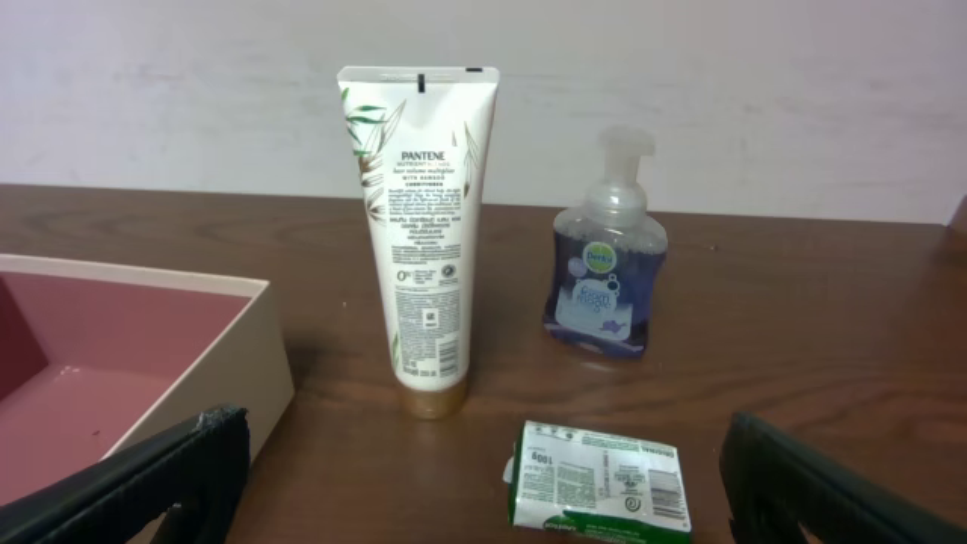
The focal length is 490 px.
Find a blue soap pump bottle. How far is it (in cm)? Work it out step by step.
Position in the image: (609, 239)
Opposite edges: (554, 228), (665, 250)
Span in pixels = √((665 − 554)² + (250 − 228)²) = 113 px
Real span ≈ 7.7 cm
Depth = focal length × real span / span in pixels = 490 × 7.7 / 113 = 33.4 cm
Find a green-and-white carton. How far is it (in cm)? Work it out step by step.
Position in the image: (596, 481)
Opposite edges: (513, 471), (684, 501)
Span in pixels = √((684 − 513)² + (501 − 471)²) = 174 px
Real span ≈ 8.4 cm
Depth = focal length × real span / span in pixels = 490 × 8.4 / 174 = 23.7 cm
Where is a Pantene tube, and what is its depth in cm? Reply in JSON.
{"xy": [417, 108], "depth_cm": 23.3}
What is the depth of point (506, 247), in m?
0.522
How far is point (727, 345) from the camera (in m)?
0.388
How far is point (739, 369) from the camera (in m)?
0.364
